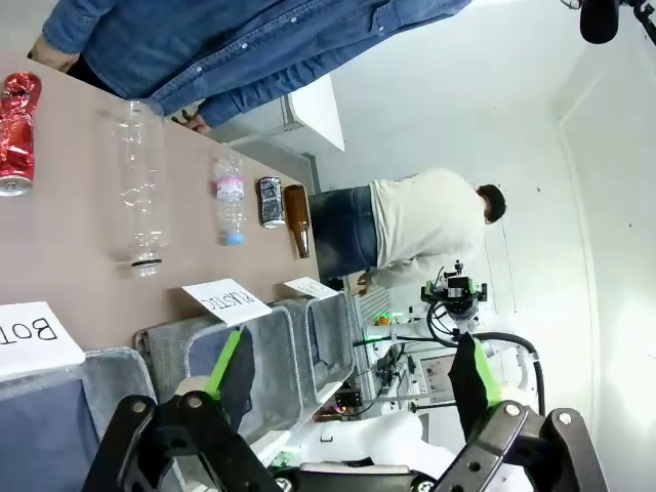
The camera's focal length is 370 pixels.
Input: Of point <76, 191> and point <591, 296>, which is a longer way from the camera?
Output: Point <591, 296>, by depth.
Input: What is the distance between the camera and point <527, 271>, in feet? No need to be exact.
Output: About 8 feet.
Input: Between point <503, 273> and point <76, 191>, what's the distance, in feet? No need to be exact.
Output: Approximately 9 feet.
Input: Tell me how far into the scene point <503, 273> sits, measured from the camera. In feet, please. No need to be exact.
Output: Its depth is about 8 feet.
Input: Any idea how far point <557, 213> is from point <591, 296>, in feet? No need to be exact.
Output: 2 feet or so.
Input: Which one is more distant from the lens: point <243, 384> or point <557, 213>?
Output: It's point <557, 213>.
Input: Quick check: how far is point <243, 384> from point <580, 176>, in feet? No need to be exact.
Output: ~10 feet
